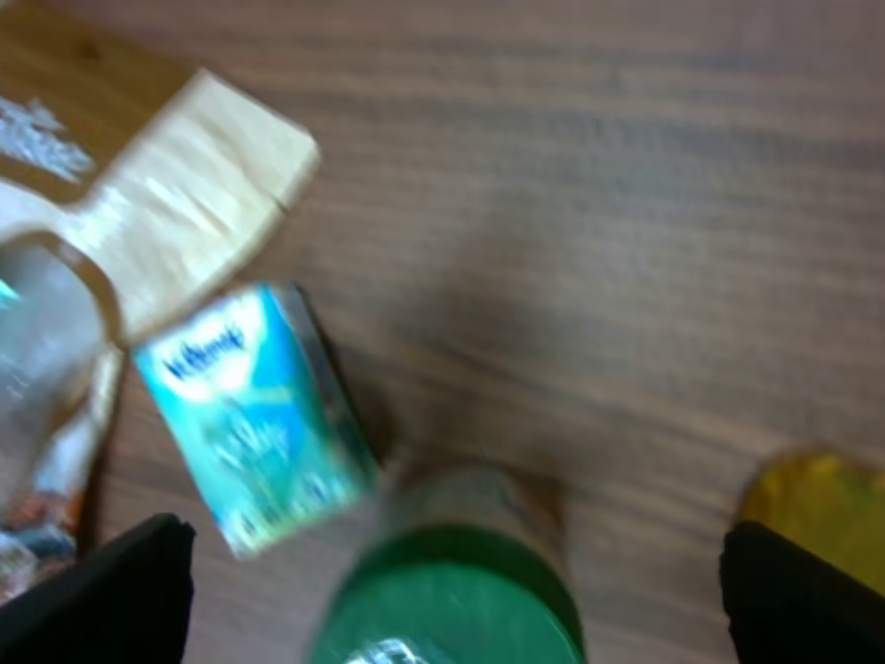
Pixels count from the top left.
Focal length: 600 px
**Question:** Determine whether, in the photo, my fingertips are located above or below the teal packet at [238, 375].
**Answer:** Below.

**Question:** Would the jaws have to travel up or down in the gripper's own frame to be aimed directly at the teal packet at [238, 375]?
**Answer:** Down.

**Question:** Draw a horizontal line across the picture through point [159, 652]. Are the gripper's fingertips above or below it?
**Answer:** Above.

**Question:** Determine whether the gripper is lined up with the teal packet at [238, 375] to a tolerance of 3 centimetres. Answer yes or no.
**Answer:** No.

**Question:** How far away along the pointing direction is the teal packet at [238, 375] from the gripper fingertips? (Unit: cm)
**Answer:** 9.2 centimetres.

